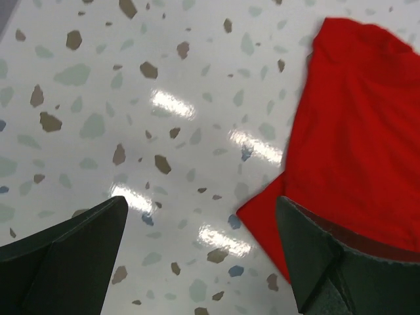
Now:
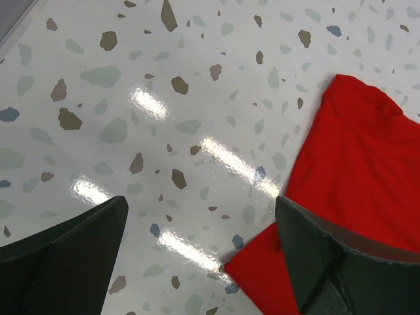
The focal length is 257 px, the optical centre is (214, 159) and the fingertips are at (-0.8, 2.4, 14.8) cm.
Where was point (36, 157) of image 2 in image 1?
[26, 161]
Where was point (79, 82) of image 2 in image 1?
[53, 85]
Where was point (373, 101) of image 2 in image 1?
[372, 41]
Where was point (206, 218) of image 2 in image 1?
[197, 201]
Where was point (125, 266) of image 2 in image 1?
[124, 257]
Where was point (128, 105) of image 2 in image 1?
[101, 99]
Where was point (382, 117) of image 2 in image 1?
[385, 58]
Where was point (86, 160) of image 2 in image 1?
[71, 158]
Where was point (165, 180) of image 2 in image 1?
[149, 167]
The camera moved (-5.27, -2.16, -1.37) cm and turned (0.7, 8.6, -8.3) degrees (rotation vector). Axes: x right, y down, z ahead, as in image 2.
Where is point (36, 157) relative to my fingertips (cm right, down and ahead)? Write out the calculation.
In image 1: (26, 161)
Lens distortion: small
Corrected for the turn = (26, 161) rotated by (-0.7, -8.6, 8.3) degrees = (-39, 131)
Shift in x = -39 - 36 = -75 px
Pixels from centre = -39 - 214 = -253 px
Depth = (focal length × move right - pixels from centre × move ahead) / shift = (257 × (-5.27) - (-253) × (-1.37)) / (-75) = (-1354.39 - 346.61) / (-75) = -1701 / (-75) = 22.7 cm
Right of the camera ≈ -16.0 cm
Down from the camera ≈ -0.2 cm
From the fingertips = (right, down, depth) - fingertips = (-16.0, -0.2, 22.7) - (-0.8, 2.4, 14.8) = (-15.2, -2.6, 7.9) cm
Would closing now pinch that exact spot? no
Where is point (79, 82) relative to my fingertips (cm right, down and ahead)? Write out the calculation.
In image 1: (53, 85)
Lens distortion: small
Corrected for the turn = (53, 85) rotated by (-0.7, -8.6, 8.3) degrees = (9, 52)
Shift in x = 9 - 79 = -70 px
Pixels from centre = 9 - 214 = -205 px
Depth = (focal length × move right - pixels from centre × move ahead) / shift = (257 × (-5.27) - (-205) × (-1.37)) / (-70) = (-1354.39 - 280.85) / (-70) = -1635.24 / (-70) = 23.4 cm
Right of the camera ≈ -12.5 cm
Down from the camera ≈ -7.1 cm
From the fingertips = (right, down, depth) - fingertips = (-12.5, -7.1, 23.4) - (-0.8, 2.4, 14.8) = (-11.7, -9.5, 8.6) cm
Would closing now pinch that exact spot? no
